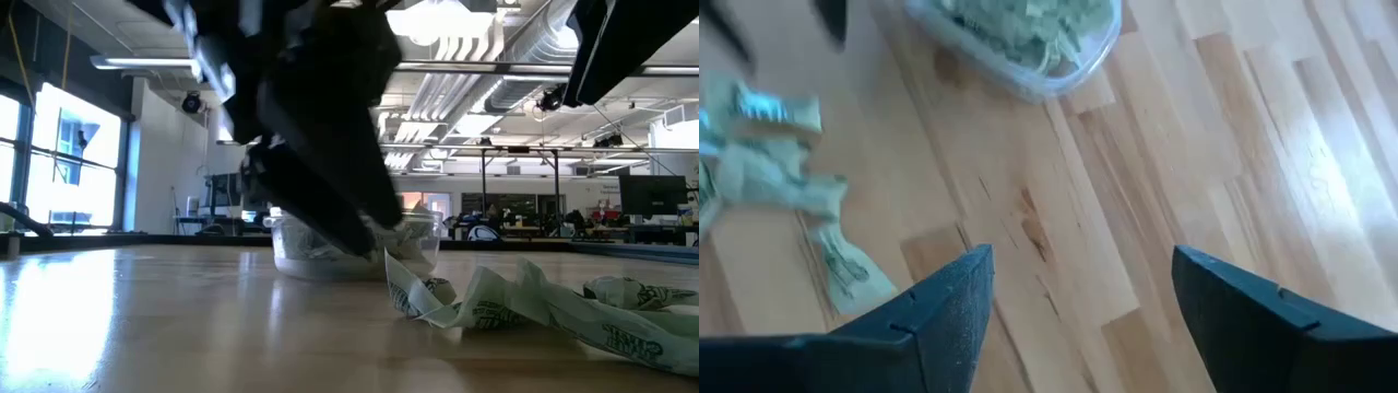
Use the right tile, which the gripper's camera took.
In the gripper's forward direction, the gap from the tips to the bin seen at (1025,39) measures 15.4 centimetres.
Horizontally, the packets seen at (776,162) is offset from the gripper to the left.
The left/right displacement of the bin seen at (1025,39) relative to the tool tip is 2.8 centimetres to the left.
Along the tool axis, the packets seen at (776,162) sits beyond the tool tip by 9.8 centimetres.
